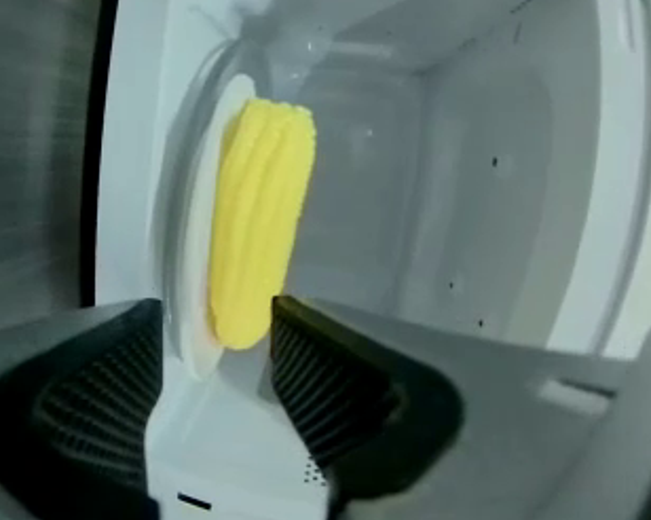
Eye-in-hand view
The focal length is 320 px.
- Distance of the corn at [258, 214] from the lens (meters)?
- About 0.165 meters.
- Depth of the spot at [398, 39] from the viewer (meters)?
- About 0.245 meters.
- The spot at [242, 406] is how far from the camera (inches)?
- About 9.2 inches.
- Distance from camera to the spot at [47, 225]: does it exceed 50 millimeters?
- Yep.
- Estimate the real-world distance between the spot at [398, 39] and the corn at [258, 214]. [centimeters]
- About 21.2 centimeters.
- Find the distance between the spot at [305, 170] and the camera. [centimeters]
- About 16.9 centimeters.
